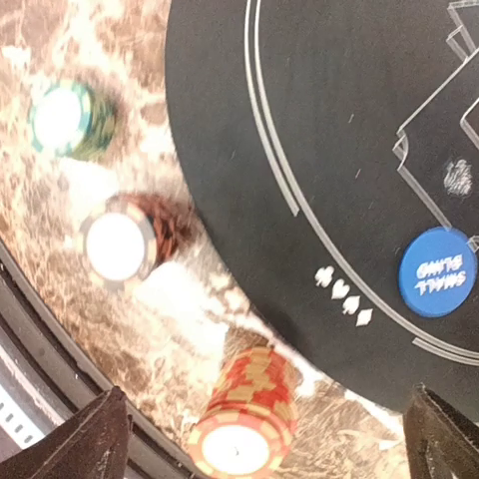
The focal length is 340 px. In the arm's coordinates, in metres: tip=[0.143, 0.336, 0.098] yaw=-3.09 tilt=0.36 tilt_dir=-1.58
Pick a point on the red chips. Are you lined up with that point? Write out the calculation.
Red chips: at (245, 419)
Going straight down, the gripper lands at: (264, 324)
Gap right in the picture ~ -0.008 m
Gap up in the picture ~ -0.020 m
Picture right, in the arm's axes = (cos(yaw), sin(yaw)) = (cos(-3.09), sin(-3.09)) = (-0.999, -0.052)
Picture up, in the arm's axes = (-sin(yaw), cos(yaw)) = (0.052, -0.999)
Move = gap right * picture right + gap up * picture up = -0.008 * (-0.999, -0.052) + (-0.020) * (0.052, -0.999) = (0.007, 0.020) m
Target = tip + move = (0.143, 0.336) + (0.007, 0.020) = (0.150, 0.356) m
Distance to move = sqrt(0.007**2 + 0.020**2) = 0.021 m
Lined up (within 0.02 m)? 0.021 >= 0.02, so no
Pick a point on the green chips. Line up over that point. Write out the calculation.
Green chips: at (71, 118)
Going straight down, the gripper lands at: (264, 324)
Gap right in the picture ~ -0.093 m
Gap up in the picture ~ 0.106 m
Picture right, in the arm's axes = (cos(yaw), sin(yaw)) = (cos(-3.09), sin(-3.09)) = (-0.999, -0.052)
Picture up, in the arm's axes = (-sin(yaw), cos(yaw)) = (0.052, -0.999)
Move = gap right * picture right + gap up * picture up = -0.093 * (-0.999, -0.052) + 0.106 * (0.052, -0.999) = (0.098, -0.101) m
Target = tip + move = (0.143, 0.336) + (0.098, -0.101) = (0.241, 0.235) m
Distance to move = sqrt(0.098**2 + (-0.101)**2) = 0.141 m
Lined up already (within 0.02 m)? 0.141 >= 0.02, so no
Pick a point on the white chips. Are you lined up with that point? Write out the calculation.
White chips: at (121, 244)
Going straight down, the gripper lands at: (264, 324)
Gap right in the picture ~ -0.062 m
Gap up in the picture ~ 0.046 m
Picture right, in the arm's axes = (cos(yaw), sin(yaw)) = (cos(-3.09), sin(-3.09)) = (-0.999, -0.052)
Picture up, in the arm's axes = (-sin(yaw), cos(yaw)) = (0.052, -0.999)
Move = gap right * picture right + gap up * picture up = -0.062 * (-0.999, -0.052) + 0.046 * (0.052, -0.999) = (0.064, -0.043) m
Target = tip + move = (0.143, 0.336) + (0.064, -0.043) = (0.207, 0.293) m
Distance to move = sqrt(0.064**2 + (-0.043)**2) = 0.077 m
Lined up (within 0.02 m)? 0.077 >= 0.02, so no
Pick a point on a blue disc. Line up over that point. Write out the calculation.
Blue disc: at (437, 271)
Going straight down, the gripper lands at: (264, 324)
Gap right in the picture ~ 0.094 m
Gap up in the picture ~ 0.028 m
Picture right, in the arm's axes = (cos(yaw), sin(yaw)) = (cos(-3.09), sin(-3.09)) = (-0.999, -0.052)
Picture up, in the arm's axes = (-sin(yaw), cos(yaw)) = (0.052, -0.999)
Move = gap right * picture right + gap up * picture up = 0.094 * (-0.999, -0.052) + 0.028 * (0.052, -0.999) = (-0.092, -0.033) m
Target = tip + move = (0.143, 0.336) + (-0.092, -0.033) = (0.051, 0.303) m
Distance to move = sqrt((-0.092)**2 + (-0.033)**2) = 0.098 m
Lined up already (within 0.02 m)? 0.098 >= 0.02, so no
